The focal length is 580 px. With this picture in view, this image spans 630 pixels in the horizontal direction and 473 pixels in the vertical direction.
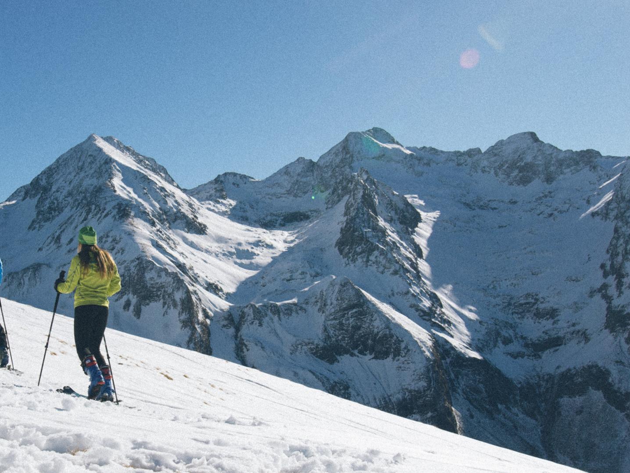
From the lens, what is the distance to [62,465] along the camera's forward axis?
4729 mm

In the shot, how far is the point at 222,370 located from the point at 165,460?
14167 mm

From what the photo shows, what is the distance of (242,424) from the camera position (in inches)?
341

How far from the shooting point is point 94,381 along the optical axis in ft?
29.1

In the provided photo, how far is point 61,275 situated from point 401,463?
6256 mm

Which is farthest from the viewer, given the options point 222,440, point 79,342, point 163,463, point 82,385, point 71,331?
point 71,331

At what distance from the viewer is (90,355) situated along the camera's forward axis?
909 centimetres

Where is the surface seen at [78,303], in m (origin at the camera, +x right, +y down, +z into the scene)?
(-4.04, 1.14, 9.48)

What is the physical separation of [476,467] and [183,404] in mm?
5553

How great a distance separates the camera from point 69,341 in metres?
16.9

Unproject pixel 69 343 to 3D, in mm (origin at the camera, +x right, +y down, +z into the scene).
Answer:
(-7390, 3209, 16720)

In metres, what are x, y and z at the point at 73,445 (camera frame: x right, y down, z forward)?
(-2.34, 2.02, 5.37)

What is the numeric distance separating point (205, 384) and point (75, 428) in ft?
30.8

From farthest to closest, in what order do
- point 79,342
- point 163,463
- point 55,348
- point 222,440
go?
1. point 55,348
2. point 79,342
3. point 222,440
4. point 163,463

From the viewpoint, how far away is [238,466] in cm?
548

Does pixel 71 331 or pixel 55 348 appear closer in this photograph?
pixel 55 348

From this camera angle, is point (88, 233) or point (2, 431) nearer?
point (2, 431)

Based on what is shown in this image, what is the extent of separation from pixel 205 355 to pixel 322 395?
475 centimetres

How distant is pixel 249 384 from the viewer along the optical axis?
17.5m

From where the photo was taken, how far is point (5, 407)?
6830 millimetres

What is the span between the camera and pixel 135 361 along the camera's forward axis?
16021 millimetres

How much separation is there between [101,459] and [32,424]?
130 centimetres
